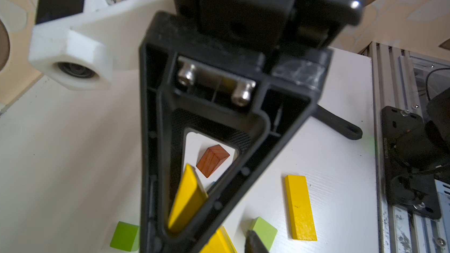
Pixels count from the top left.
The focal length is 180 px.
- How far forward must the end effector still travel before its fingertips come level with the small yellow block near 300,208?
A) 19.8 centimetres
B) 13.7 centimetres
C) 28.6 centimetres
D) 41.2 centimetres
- B
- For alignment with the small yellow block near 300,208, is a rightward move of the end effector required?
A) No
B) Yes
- B
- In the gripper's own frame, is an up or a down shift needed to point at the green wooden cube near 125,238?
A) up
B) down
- B
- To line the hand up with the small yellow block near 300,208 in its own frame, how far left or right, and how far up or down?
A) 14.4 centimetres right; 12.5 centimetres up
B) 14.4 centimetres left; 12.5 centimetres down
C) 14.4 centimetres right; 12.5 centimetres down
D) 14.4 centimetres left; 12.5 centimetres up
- C
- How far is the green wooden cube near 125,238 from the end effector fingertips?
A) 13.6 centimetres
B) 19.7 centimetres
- B
